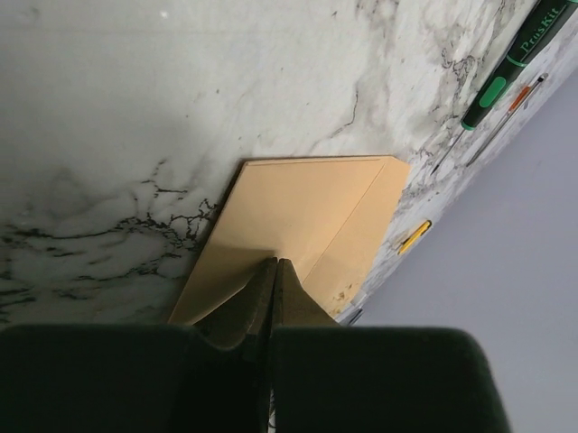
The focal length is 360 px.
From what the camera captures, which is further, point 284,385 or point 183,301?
point 183,301

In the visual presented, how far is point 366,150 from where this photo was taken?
146mm

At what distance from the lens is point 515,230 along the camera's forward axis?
0.718 m

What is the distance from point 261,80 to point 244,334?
0.052 metres

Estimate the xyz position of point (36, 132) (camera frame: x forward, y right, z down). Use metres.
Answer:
(0.048, -0.035, -0.012)

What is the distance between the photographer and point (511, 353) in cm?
71.7

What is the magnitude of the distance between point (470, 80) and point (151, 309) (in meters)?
0.193

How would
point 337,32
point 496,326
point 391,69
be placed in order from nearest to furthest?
point 337,32
point 391,69
point 496,326

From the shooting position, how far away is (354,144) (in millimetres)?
133

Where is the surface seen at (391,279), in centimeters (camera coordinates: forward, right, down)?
(81.4, 22.9, 13.4)

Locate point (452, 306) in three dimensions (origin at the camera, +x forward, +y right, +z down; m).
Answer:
(0.762, 0.348, 0.185)

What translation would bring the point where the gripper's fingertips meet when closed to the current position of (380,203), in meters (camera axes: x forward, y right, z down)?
(0.066, 0.061, -0.029)

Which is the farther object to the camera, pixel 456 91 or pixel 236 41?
pixel 456 91

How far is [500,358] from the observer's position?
2.378 feet

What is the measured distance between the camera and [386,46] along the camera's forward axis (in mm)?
101

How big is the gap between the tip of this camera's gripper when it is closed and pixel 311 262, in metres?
0.048

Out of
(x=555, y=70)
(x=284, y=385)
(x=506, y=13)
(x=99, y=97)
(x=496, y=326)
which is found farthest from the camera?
(x=496, y=326)

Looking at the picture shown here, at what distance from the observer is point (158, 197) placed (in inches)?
2.95

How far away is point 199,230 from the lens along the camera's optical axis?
0.313 feet

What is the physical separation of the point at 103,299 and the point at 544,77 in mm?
429

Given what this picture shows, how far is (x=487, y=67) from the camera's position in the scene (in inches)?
7.73

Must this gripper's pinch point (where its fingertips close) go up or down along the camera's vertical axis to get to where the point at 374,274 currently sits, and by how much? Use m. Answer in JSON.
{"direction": "down", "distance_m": 0.062}

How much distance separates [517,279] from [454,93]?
676 mm

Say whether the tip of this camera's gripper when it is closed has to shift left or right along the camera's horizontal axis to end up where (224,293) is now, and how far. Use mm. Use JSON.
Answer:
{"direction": "left", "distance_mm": 19}

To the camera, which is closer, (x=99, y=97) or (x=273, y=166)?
(x=99, y=97)

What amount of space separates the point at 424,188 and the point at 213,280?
252mm

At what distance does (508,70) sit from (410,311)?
2.228 ft
